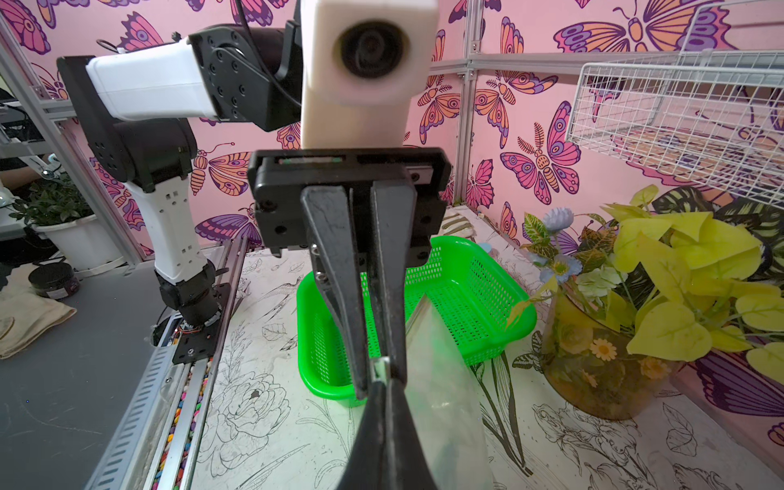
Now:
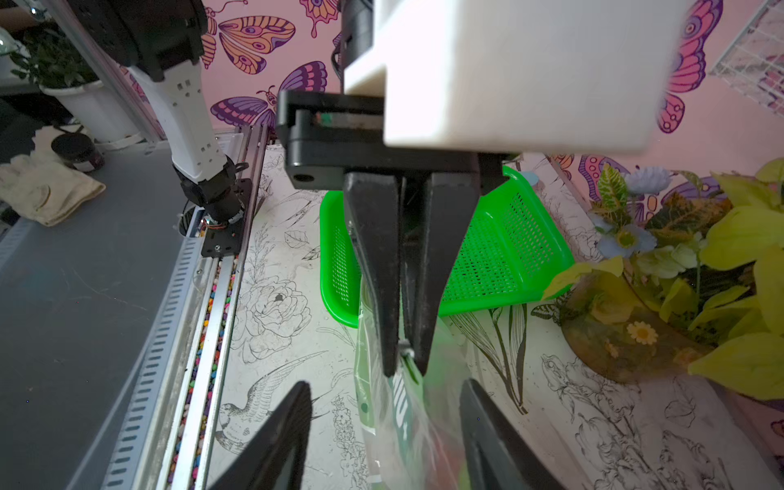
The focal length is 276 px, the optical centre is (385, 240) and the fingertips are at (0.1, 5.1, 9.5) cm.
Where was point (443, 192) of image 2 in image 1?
[384, 192]
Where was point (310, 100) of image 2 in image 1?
[275, 153]
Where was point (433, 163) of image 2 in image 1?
[373, 175]
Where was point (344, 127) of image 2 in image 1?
[300, 163]
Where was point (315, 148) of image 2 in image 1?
[277, 176]
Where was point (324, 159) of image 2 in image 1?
[284, 181]
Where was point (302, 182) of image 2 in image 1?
[268, 212]
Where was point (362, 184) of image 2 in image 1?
[315, 192]
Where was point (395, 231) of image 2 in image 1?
[348, 233]
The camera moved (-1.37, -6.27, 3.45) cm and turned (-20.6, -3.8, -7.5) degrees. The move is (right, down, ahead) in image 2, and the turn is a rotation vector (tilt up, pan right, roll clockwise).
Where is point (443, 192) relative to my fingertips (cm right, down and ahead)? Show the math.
In image 1: (384, 192)
Lens distortion: small
Corrected for the turn = (384, 192) rotated by (20.6, 3.8, 7.5) degrees = (418, 79)
Parallax in y = 79 - 192 = -113 px
Pixels from centre = 79 - 240 = -161 px
Depth = (focal length × move down - pixels from centre × move ahead) / parallax = (276 × (-6.27) - (-161) × 3.45) / (-113) = (-1730.52 - (-555.45)) / (-113) = -1175.07 / (-113) = 10.4 cm
Right of the camera = (x - centre x) × depth / focal length = (443 - 385) × 10.4 / 276 = 2.2 cm
Down from the camera = (y - centre y) × depth / focal length = (192 - 240) × 10.4 / 276 = -1.8 cm
From the fingertips = (right, down, depth) - fingertips = (2.2, -1.8, 10.4) - (0.1, 5.1, 9.5) = (2.1, -6.9, 0.9) cm
Between the fingers? no
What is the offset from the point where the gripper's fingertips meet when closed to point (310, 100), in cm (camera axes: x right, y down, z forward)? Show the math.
In image 1: (275, 153)
Lens distortion: small
Corrected for the turn = (275, 153) rotated by (20.6, 3.8, 7.5) degrees = (296, 12)
Parallax in y = 12 - 100 = -88 px
Pixels from centre = 12 - 240 = -228 px
Depth = (focal length × move down - pixels from centre × move ahead) / parallax = (276 × (-6.27) - (-228) × 3.45) / (-88) = (-1730.52 - (-786.6)) / (-88) = -943.92 / (-88) = 10.7 cm
Right of the camera ≈ -2.9 cm
Down from the camera ≈ -5.1 cm
From the fingertips = (right, down, depth) - fingertips = (-2.9, -5.1, 10.7) - (0.1, 5.1, 9.5) = (-3.0, -10.2, 1.2) cm
Between the fingers? no
